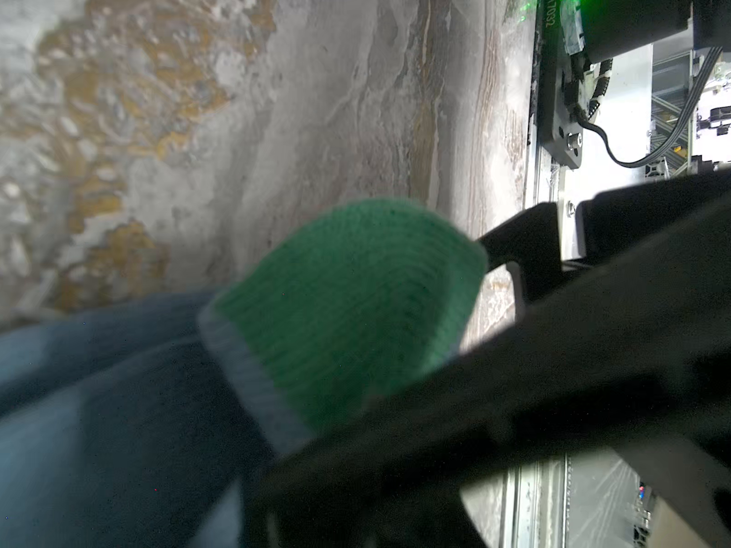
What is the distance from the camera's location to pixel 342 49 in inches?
3.63

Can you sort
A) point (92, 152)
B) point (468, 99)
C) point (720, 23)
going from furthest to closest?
point (720, 23), point (468, 99), point (92, 152)

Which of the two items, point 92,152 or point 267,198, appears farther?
point 267,198

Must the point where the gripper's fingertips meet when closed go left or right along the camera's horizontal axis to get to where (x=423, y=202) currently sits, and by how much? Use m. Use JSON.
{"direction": "right", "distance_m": 0.018}

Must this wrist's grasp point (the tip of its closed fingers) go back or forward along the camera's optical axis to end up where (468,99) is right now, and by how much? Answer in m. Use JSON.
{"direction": "forward", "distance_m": 0.043}

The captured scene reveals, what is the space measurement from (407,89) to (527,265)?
0.073 m

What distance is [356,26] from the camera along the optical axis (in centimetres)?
9.5

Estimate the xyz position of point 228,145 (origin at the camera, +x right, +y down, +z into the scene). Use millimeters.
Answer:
(-32, -28, 74)

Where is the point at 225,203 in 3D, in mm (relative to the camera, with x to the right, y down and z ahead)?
(-33, -16, 74)

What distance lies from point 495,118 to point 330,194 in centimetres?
11.6

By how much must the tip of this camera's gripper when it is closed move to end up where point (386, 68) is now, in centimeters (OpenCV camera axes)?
(0.2, -11.3, 0.8)

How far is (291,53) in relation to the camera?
8.2 cm

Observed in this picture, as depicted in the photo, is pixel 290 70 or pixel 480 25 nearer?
pixel 290 70

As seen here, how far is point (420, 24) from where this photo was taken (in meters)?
0.114

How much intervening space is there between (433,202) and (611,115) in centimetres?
37.9

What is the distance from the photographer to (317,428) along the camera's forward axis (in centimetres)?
6.5

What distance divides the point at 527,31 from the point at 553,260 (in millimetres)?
166

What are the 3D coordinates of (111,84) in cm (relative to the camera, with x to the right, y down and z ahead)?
(-4.8, -3.3, 6.0)

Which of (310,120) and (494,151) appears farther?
(494,151)

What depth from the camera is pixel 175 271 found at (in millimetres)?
69

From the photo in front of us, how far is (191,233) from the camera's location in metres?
0.070

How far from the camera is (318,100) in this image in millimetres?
88

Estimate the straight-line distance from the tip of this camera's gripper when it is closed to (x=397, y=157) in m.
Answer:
0.087

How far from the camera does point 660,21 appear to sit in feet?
0.561

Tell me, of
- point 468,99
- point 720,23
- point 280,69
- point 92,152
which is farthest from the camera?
point 720,23

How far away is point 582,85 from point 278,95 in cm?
23.1

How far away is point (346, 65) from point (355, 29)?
12mm
